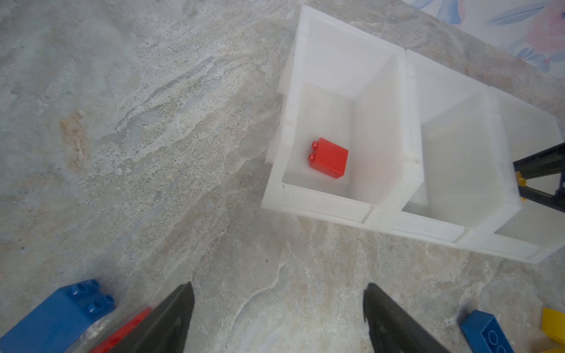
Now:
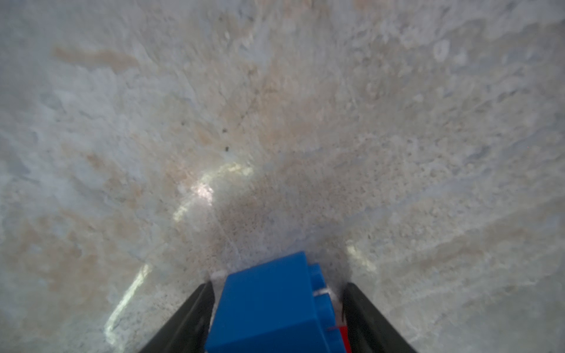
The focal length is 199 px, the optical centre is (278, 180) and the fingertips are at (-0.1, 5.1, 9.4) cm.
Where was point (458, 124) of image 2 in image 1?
[141, 189]
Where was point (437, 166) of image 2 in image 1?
[142, 207]
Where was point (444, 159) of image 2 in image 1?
[143, 203]
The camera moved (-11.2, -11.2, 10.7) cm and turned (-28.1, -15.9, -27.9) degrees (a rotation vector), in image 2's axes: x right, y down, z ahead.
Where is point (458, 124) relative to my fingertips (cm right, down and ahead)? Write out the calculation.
In image 1: (141, 189)
Lens distortion: small
Corrected for the turn = (141, 189) rotated by (28.1, 15.9, 27.9) degrees = (229, 37)
Disparity in x = 229 − 458 = -229 px
Pixels from centre = 229 − 278 = -49 px
Depth = (focal length × move right − pixels from centre × move ahead) / disparity = (199 × (-11.2) − (-49) × 10.7) / (-229) = (-2228.8 − (-524.3)) / (-229) = -1704.5 / (-229) = 7.4 cm
Right of the camera = (x − centre x) × depth / focal length = (458 − 278) × 7.4 / 199 = 6.7 cm
Down from the camera = (y − centre y) × depth / focal length = (124 − 180) × 7.4 / 199 = -2.1 cm
From the fingertips = (right, down, depth) − fingertips = (6.7, -2.1, 7.4) − (-0.1, 5.1, 9.4) = (6.8, -7.2, -2.0) cm
Between the fingers? no
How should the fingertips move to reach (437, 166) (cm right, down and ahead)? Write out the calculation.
In image 1: (142, 207)
Lens distortion: small
Corrected for the turn = (142, 207) rotated by (28.1, 15.9, 27.9) degrees = (226, 57)
Disparity in x = 226 − 437 = -211 px
Pixels from centre = 226 − 278 = -52 px
Depth = (focal length × move right − pixels from centre × move ahead) / disparity = (199 × (-11.2) − (-52) × 10.7) / (-211) = (-2228.8 − (-556.4)) / (-211) = -1672.4 / (-211) = 7.9 cm
Right of the camera = (x − centre x) × depth / focal length = (437 − 278) × 7.9 / 199 = 6.3 cm
Down from the camera = (y − centre y) × depth / focal length = (166 − 180) × 7.9 / 199 = -0.6 cm
From the fingertips = (right, down, depth) − fingertips = (6.3, -0.6, 7.9) − (-0.1, 5.1, 9.4) = (6.4, -5.7, -1.5) cm
Between the fingers? no
